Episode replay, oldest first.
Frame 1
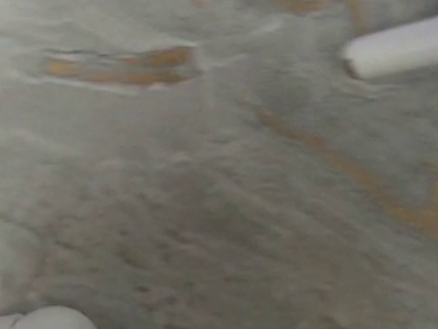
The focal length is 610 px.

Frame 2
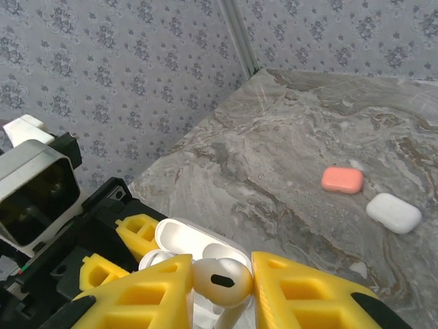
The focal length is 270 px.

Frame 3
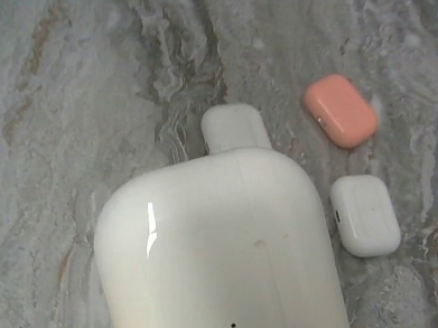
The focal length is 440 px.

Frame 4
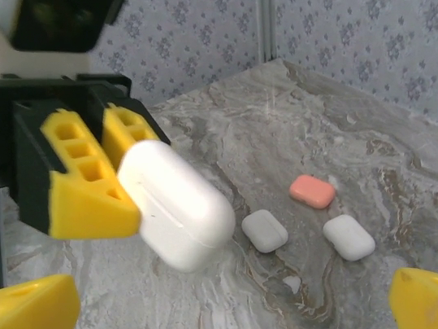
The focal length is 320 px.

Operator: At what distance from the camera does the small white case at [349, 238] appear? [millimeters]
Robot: 369 mm
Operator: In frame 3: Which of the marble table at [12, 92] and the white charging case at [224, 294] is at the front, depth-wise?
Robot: the white charging case
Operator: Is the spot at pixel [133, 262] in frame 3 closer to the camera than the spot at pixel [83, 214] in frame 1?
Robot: yes
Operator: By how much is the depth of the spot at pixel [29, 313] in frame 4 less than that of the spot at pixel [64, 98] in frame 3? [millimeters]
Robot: 220 mm
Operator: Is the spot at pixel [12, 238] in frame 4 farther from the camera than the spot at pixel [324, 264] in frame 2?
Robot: yes
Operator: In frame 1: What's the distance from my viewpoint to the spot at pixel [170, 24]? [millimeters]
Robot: 93 mm
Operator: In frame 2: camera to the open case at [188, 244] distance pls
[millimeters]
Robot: 152 mm
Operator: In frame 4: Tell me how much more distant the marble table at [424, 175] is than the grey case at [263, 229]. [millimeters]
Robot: 60 mm
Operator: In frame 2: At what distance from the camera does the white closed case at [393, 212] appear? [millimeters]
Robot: 348 mm
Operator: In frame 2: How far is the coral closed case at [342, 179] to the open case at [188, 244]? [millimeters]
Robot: 338 mm
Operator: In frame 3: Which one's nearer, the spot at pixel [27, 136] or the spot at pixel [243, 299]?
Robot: the spot at pixel [243, 299]
